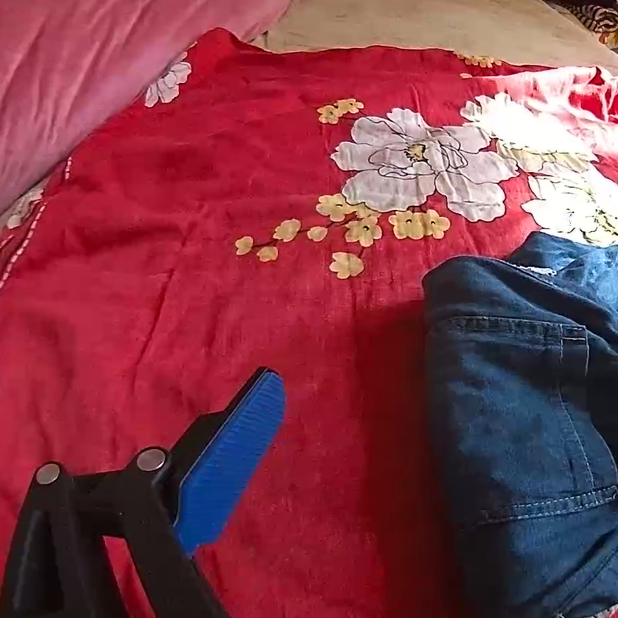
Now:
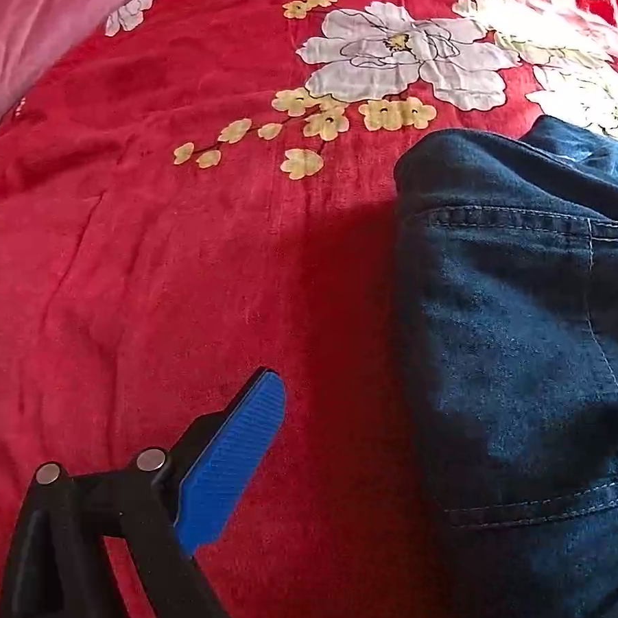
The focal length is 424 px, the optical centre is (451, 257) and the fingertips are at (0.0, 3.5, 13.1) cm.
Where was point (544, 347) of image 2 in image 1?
[529, 411]
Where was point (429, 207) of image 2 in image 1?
[450, 316]
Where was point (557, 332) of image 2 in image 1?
[538, 402]
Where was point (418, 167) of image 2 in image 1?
[441, 288]
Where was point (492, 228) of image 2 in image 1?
[494, 332]
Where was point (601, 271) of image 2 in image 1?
[568, 361]
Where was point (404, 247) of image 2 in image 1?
[434, 345]
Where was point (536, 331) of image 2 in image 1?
[524, 401]
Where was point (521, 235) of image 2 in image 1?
[514, 337]
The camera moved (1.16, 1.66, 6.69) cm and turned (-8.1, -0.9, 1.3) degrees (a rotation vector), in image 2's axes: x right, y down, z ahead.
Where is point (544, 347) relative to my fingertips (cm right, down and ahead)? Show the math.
In image 1: (529, 411)
Lens distortion: too large to triangulate
Estimated depth ≈ 12.1 cm
Right of the camera = (x - centre x) × depth / focal length = (544 - 451) × 12.1 / 424 = 2.7 cm
Down from the camera = (y - centre y) × depth / focal length = (347 - 257) × 12.1 / 424 = 2.6 cm
Offset = (right, down, depth) - fingertips = (2.7, 2.6, 12.1) - (0.0, 3.5, 13.1) = (2.7, -0.9, -1.0) cm
Between the fingers? maybe
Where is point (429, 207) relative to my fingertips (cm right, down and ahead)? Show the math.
In image 1: (450, 316)
Lens distortion: small
With the camera's turn undone = (450, 316) rotated by (8.1, 0.9, -1.3) degrees = (457, 256)
Disparity in y = 256 - 207 = 49 px
Pixels from centre = 256 - 257 = -1 px
Depth = (focal length × move down - pixels from centre × move ahead) / disparity = (424 × 1.66 - (-1) × 6.69) / 49 = (703.84 - (-6.69)) / 49 = 710.53 / 49 = 14.5 cm
Right of the camera = (x - centre x) × depth / focal length = (429 - 451) × 14.5 / 424 = -0.8 cm
Down from the camera = (y - centre y) × depth / focal length = (207 - 257) × 14.5 / 424 = -1.7 cm
Offset = (right, down, depth) - fingertips = (-0.8, -1.7, 14.5) - (0.0, 3.5, 13.1) = (-0.8, -5.2, 1.4) cm
Between the fingers? no
